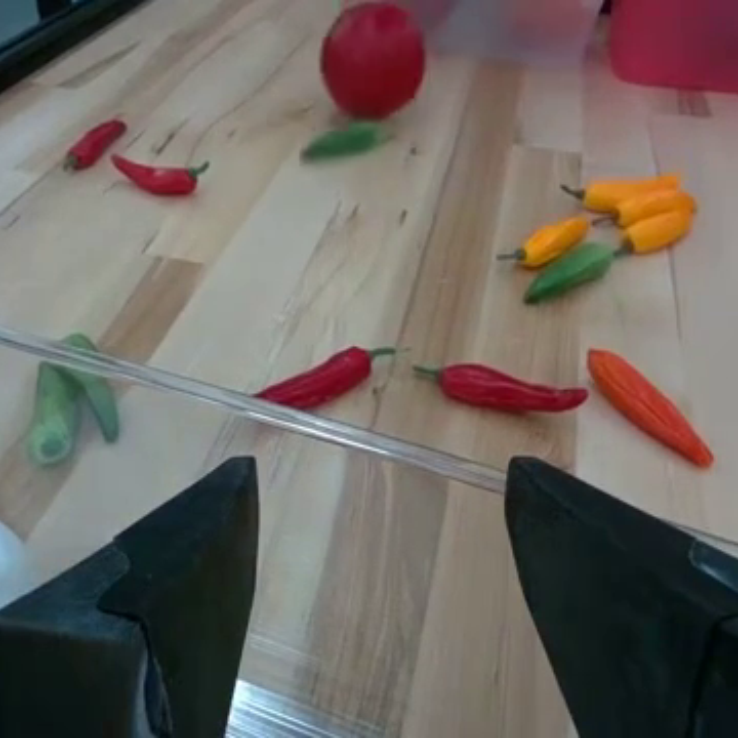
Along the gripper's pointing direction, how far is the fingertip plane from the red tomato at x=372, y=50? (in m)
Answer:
Around 0.346 meters to go.
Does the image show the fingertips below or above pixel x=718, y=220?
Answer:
The fingertips appear below pixel x=718, y=220 in the image.
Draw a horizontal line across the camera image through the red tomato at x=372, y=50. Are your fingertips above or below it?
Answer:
The fingertips appear below the red tomato at x=372, y=50 in the camera image.
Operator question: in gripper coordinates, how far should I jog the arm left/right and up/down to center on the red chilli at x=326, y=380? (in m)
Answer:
It's 0.009 meters left and 0.035 meters down.
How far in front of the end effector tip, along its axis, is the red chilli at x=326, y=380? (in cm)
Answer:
14.7 centimeters from the fingertips.
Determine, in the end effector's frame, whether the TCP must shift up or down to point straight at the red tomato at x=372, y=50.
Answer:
Go up.
